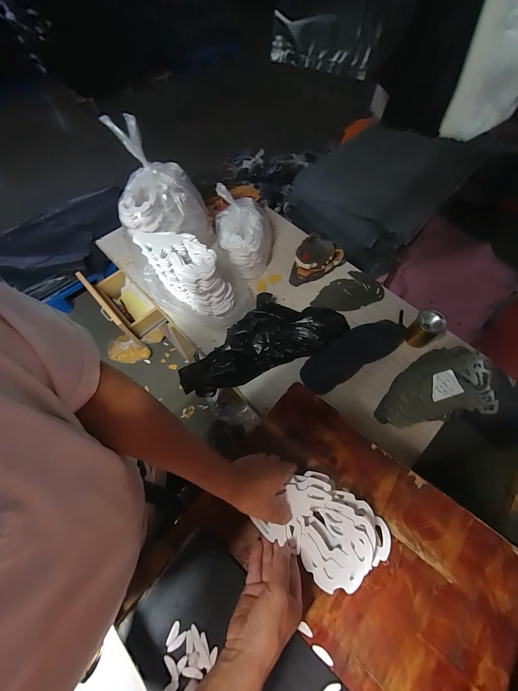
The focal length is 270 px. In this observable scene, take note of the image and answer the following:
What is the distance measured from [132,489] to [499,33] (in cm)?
63.9

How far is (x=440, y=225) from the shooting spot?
59.57 inches

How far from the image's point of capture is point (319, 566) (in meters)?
0.427

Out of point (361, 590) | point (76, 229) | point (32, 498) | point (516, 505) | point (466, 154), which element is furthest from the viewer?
point (76, 229)

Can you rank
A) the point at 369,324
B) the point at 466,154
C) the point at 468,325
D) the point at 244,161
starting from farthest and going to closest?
the point at 244,161 → the point at 468,325 → the point at 466,154 → the point at 369,324

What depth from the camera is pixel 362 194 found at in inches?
51.38

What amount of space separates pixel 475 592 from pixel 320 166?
156.6 centimetres

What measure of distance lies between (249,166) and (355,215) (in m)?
1.069

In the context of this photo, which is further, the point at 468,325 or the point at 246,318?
the point at 468,325

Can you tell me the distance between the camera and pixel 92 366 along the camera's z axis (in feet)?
1.038

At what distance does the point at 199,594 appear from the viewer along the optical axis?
0.422 m

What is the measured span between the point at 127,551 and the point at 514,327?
2.034 m

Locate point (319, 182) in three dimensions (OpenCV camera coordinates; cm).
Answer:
(29.7, -79.9, 133.8)

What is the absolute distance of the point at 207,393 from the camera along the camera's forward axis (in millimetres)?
714

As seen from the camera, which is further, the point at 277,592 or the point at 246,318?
the point at 246,318

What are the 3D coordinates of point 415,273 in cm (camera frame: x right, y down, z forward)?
(84.3, -38.6, 145.9)

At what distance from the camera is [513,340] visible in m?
1.534

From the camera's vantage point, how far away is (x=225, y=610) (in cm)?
41.3

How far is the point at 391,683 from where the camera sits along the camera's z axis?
0.381 metres

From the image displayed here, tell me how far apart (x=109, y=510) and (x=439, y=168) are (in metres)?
1.656

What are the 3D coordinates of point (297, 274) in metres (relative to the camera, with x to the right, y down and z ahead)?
(0.121, -0.224, 0.853)

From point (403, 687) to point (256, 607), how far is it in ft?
0.855

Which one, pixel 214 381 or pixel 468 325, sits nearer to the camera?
pixel 214 381
